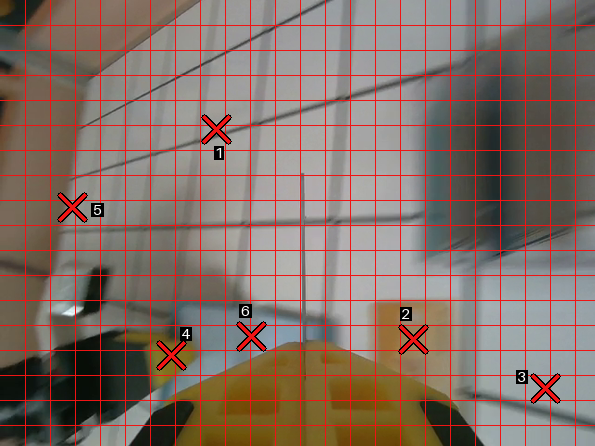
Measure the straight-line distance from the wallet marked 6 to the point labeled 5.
0.525 m

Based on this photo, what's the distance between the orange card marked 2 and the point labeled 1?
0.296 m

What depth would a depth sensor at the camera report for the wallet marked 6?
0.310 m

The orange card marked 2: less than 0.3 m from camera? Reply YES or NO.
YES

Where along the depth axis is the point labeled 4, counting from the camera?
0.294 m

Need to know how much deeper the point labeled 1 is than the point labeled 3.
0.221 m

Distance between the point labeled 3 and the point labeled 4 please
0.252 m

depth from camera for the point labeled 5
0.661 m

